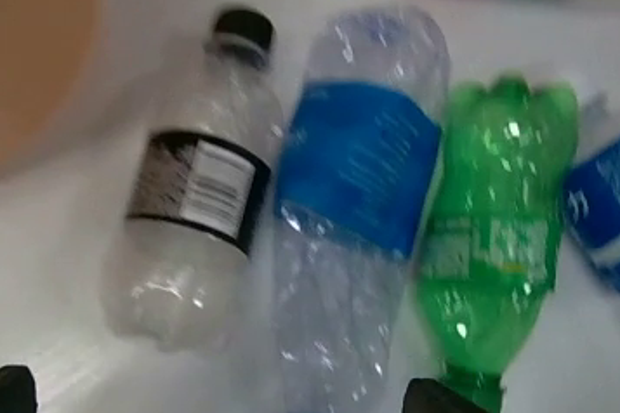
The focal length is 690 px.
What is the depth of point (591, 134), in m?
0.365
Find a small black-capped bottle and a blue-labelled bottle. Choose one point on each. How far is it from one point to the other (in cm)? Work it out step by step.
Small black-capped bottle: pixel (195, 191), depth ≈ 26.7 cm
Blue-labelled bottle: pixel (348, 217), depth ≈ 29.7 cm
Offset across the image ≈ 6.5 cm
Depth offset = 29.7 - 26.7 = 3.0 cm
Total distance = √(offset across the image² + depth offset²) = √(6.5² + 3.0²) = 7.2 cm
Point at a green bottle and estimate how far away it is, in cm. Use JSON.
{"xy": [495, 226], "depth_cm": 30.0}
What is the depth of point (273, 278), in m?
0.329
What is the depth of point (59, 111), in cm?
31.9
